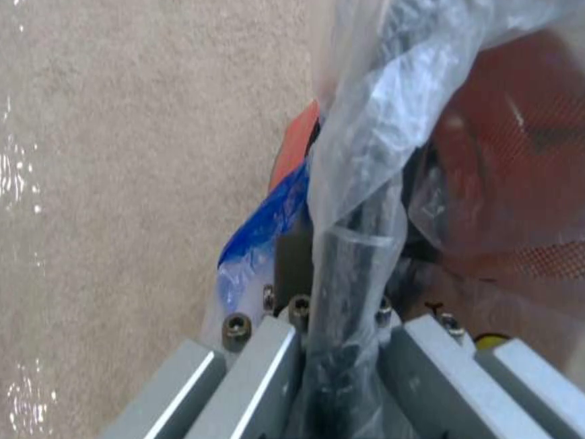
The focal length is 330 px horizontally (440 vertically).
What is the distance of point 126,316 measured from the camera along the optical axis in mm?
346

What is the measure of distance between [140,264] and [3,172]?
0.153 metres

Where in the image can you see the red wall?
(523,159)

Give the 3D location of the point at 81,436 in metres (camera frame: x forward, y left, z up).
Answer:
(0.324, 0.213, -0.165)

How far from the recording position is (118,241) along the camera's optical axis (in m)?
0.351

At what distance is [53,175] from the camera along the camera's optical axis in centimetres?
34.3

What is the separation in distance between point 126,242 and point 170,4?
219 millimetres

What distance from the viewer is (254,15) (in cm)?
41.4

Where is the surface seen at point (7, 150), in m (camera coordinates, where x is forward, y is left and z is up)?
(0.335, 0.297, 0.054)

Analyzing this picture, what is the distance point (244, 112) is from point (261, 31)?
8.3 cm

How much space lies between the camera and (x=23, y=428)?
0.312 meters

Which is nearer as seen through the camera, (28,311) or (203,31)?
(28,311)

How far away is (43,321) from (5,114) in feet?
0.550

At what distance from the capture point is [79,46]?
1.192 ft

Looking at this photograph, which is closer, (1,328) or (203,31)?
(1,328)

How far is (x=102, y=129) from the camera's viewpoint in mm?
360

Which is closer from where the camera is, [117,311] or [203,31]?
[117,311]

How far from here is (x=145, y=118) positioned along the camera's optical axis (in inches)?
14.67
